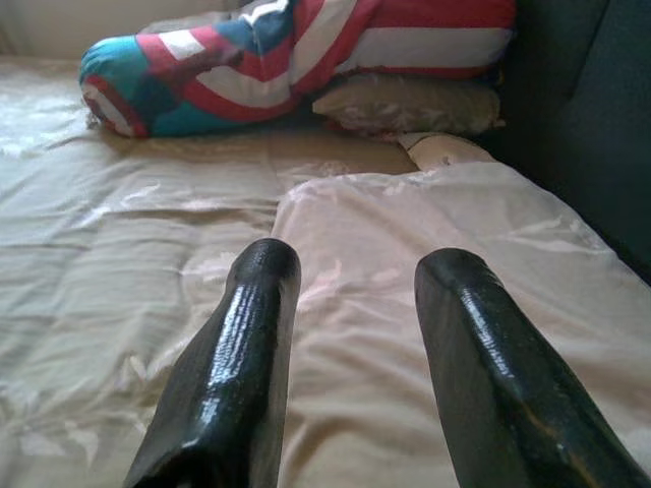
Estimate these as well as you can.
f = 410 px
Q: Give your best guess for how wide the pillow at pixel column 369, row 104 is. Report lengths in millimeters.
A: 112 mm
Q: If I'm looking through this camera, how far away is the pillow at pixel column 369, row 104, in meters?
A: 0.850 m
